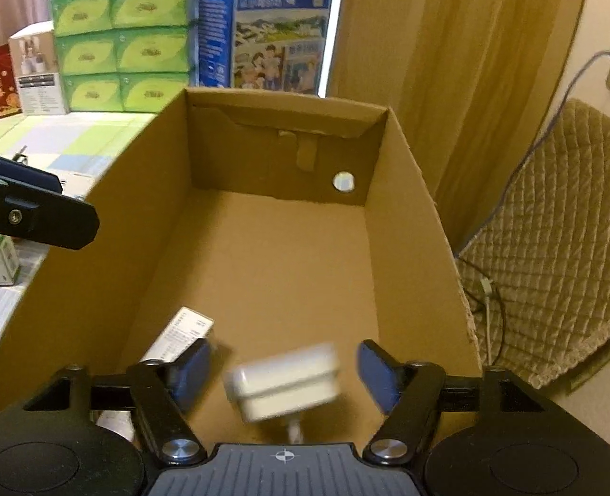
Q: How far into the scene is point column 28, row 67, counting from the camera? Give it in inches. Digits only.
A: 18.2
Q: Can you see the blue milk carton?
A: Yes.
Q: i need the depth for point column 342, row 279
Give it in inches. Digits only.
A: 13.4
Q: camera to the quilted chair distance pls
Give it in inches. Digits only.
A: 19.4
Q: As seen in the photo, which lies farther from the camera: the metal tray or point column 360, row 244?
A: Metal tray not found.
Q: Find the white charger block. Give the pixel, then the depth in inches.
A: column 287, row 381, 5.0 in
